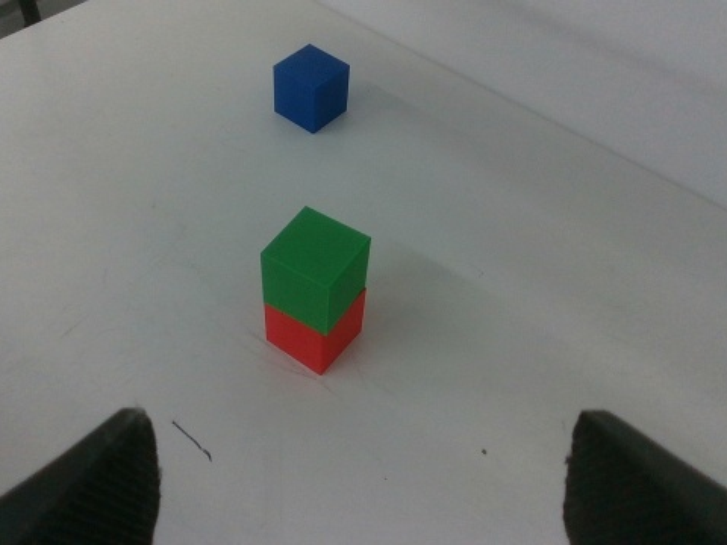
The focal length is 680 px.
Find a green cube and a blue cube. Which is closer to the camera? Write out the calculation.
Green cube: at (317, 255), depth ≈ 41.4 cm
Blue cube: at (309, 73), depth ≈ 62.0 cm
Depths: 41.4 < 62.0
Closer to the camera: green cube
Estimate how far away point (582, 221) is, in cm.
59.4
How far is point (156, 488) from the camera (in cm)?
11.8
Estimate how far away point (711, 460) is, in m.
0.453
